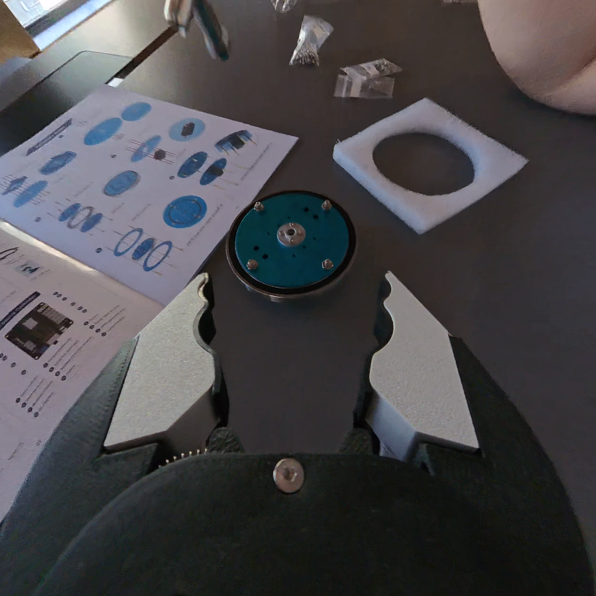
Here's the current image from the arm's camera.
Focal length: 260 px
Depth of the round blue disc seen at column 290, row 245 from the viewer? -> 18.0 cm
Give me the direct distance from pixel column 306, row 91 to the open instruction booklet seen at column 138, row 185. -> 21.6 cm
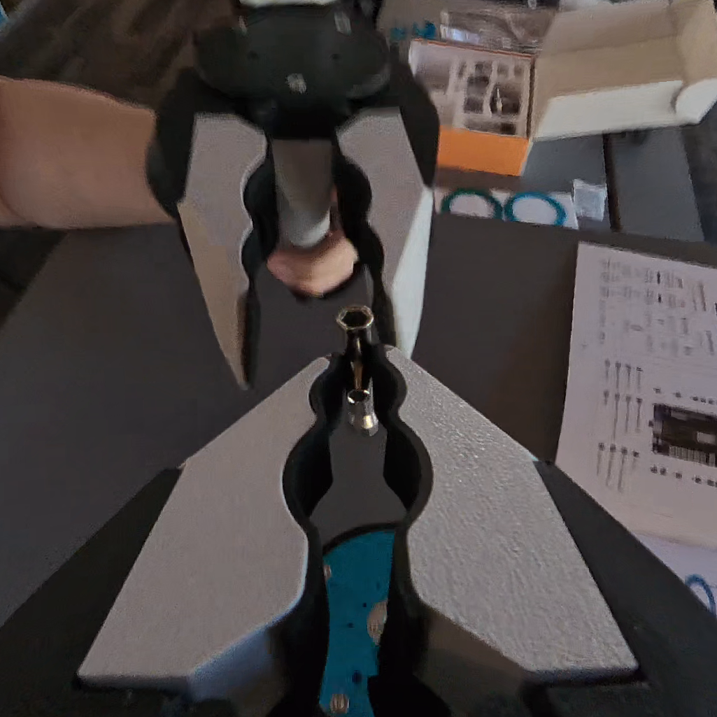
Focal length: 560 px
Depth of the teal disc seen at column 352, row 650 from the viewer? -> 21.8 cm
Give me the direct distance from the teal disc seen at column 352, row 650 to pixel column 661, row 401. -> 20.9 cm
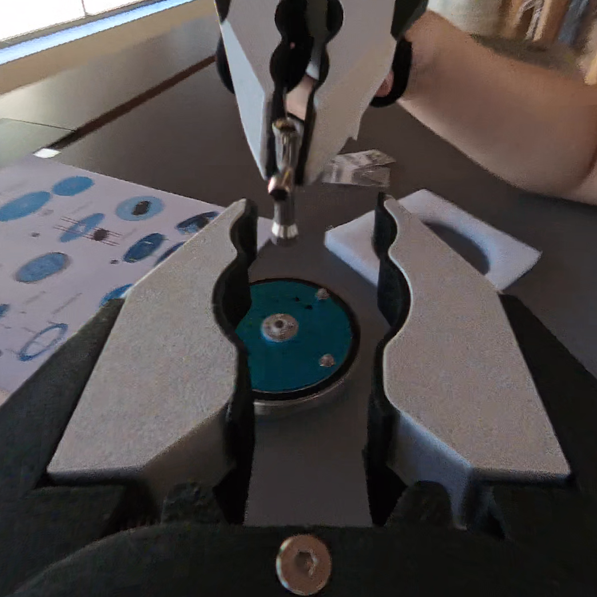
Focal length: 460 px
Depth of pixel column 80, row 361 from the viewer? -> 8.3 cm
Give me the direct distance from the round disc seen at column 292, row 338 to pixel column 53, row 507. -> 19.8 cm
